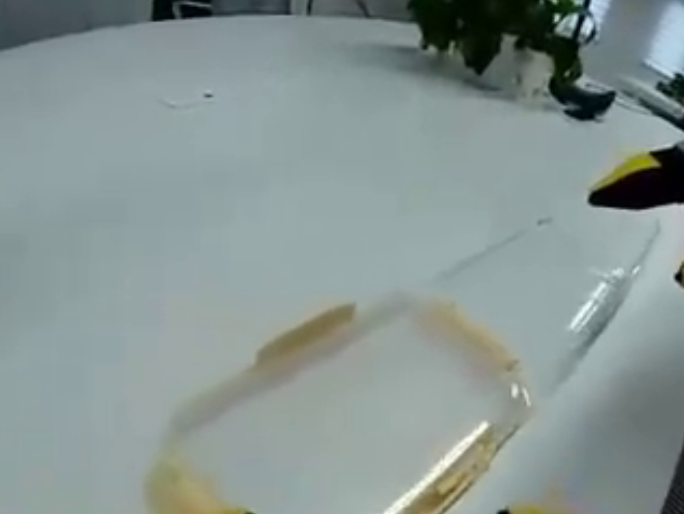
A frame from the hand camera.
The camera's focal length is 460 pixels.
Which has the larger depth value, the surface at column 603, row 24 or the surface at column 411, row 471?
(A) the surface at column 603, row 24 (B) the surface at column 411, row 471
A
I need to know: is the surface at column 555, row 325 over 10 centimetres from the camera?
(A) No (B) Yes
B
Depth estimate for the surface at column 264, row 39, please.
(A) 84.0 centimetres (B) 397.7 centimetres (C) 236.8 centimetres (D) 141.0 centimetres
A
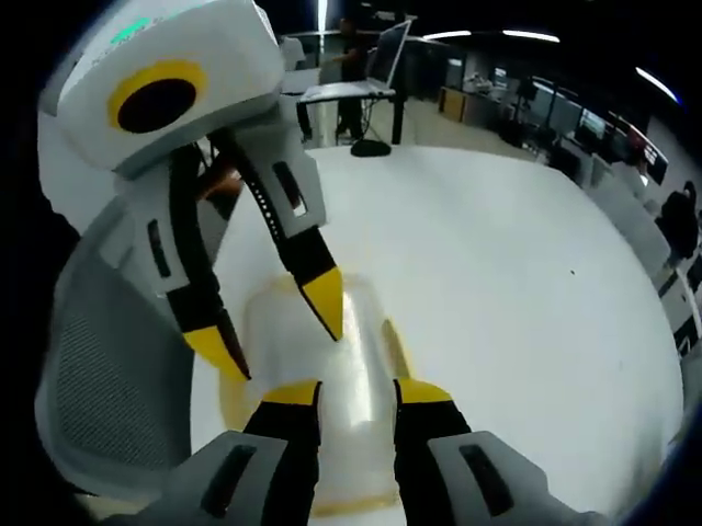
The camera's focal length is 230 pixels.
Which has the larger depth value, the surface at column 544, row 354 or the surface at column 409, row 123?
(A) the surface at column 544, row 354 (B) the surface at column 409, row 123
B
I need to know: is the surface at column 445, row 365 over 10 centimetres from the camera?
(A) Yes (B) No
A
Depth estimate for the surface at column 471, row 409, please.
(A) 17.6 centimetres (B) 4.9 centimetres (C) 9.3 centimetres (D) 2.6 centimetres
A
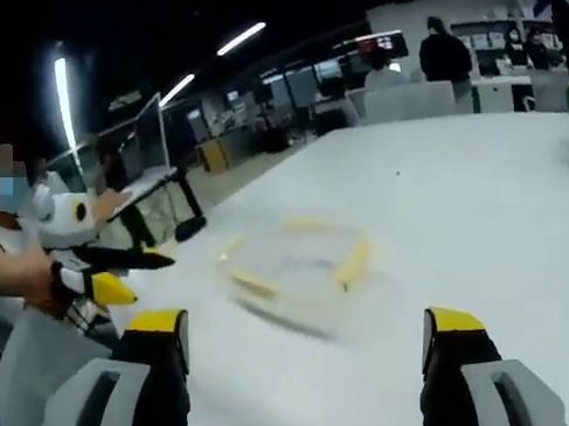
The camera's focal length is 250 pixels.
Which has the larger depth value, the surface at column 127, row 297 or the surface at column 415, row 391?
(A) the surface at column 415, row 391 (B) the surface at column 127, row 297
B
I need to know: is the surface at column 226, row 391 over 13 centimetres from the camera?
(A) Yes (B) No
A
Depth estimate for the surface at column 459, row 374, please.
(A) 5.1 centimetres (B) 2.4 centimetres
A
